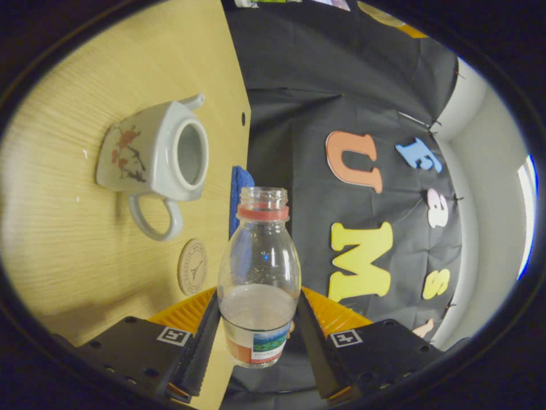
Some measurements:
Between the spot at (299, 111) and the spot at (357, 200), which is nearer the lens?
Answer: The spot at (357, 200)
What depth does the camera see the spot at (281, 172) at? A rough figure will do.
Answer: 75 cm
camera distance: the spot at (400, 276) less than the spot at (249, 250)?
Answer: Nope
